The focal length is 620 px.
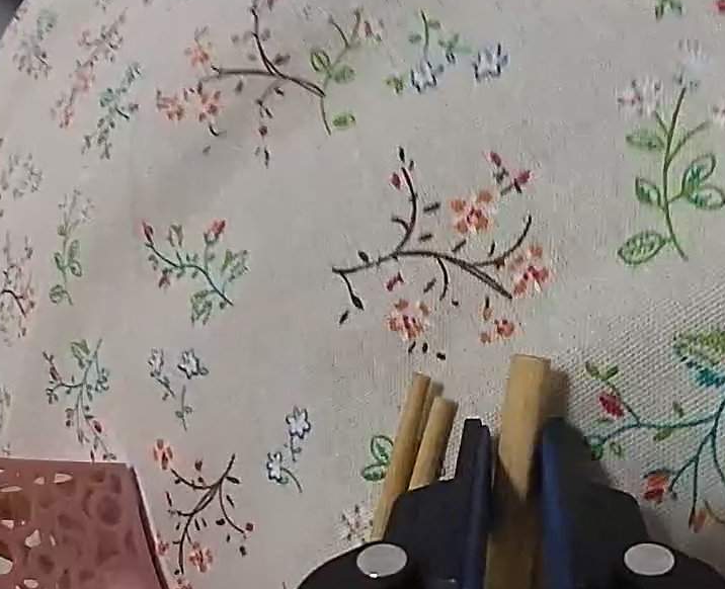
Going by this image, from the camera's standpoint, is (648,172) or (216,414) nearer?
(648,172)

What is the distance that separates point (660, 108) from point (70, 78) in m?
0.263

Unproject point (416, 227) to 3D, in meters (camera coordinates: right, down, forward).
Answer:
(0.013, -0.016, 0.151)

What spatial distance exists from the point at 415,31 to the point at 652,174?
7.9 cm

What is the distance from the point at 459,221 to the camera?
0.145 metres

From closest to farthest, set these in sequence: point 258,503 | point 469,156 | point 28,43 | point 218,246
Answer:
point 469,156 → point 258,503 → point 218,246 → point 28,43

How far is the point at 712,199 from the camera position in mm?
108

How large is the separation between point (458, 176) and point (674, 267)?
0.057m

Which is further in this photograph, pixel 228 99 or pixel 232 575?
pixel 228 99

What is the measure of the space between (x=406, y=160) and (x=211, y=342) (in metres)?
0.082

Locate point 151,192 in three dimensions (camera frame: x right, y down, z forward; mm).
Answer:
(-77, -35, 213)

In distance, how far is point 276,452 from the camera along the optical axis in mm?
168

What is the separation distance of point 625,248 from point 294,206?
0.094 metres

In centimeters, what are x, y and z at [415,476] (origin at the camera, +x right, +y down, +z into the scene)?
(1.1, 4.0, 13.4)

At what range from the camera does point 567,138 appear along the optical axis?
0.437ft

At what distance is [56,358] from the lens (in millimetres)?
240

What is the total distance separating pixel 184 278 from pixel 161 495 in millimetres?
72

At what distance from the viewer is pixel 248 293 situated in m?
0.181

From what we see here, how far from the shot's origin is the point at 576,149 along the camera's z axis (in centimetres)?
13.1

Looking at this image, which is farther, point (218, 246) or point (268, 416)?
point (218, 246)

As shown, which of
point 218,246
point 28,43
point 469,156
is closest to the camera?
point 469,156

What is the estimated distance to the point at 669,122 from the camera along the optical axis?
11.9 centimetres

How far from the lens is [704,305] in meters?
0.106
